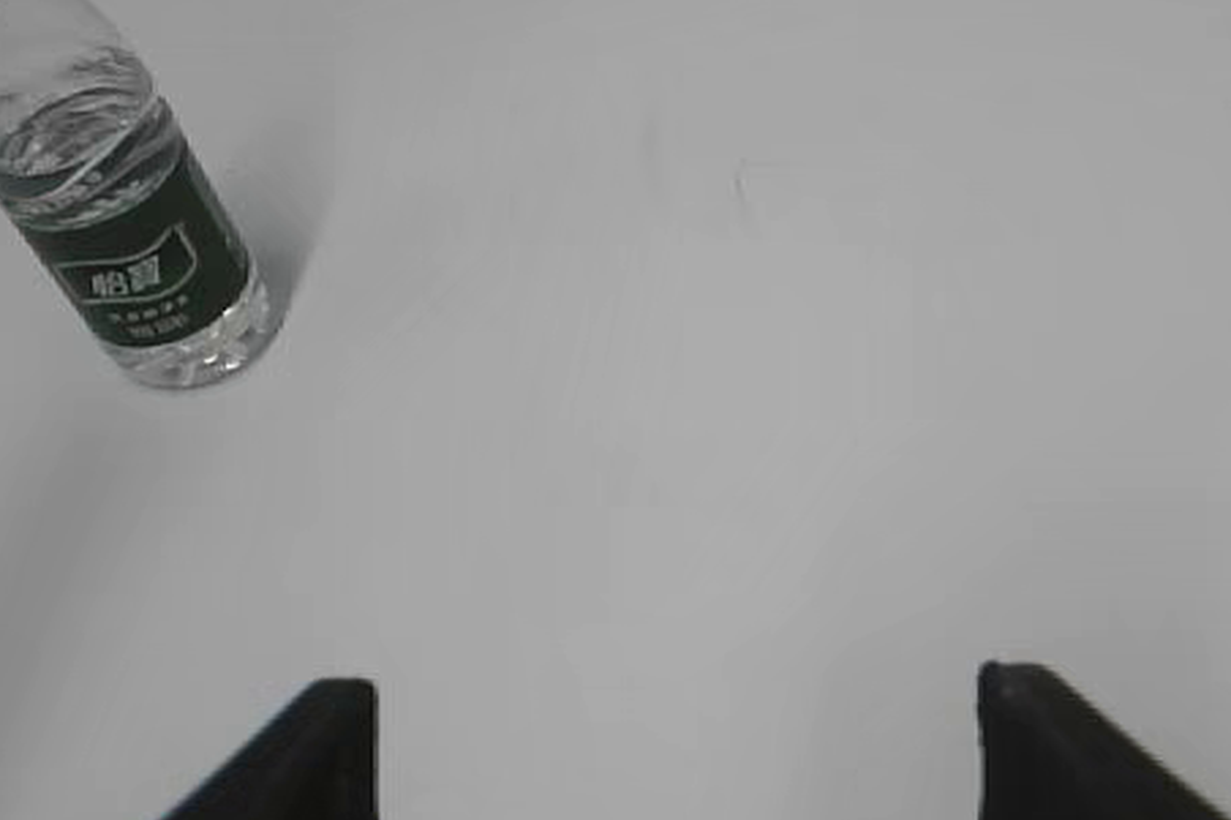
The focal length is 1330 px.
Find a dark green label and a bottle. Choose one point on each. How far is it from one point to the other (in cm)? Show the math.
Dark green label: at (153, 271), depth ≈ 41.3 cm
Bottle: at (58, 113), depth ≈ 36.8 cm
Gap in the image plane ≈ 3.6 cm
Depth gap = 41.3 - 36.8 = 4.5 cm
Distance = √(gap in the image plane² + depth gap²) = √(3.6² + 4.5²) = 5.8 cm
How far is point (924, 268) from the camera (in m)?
0.458
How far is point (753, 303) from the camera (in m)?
0.459
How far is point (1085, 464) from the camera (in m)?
0.403
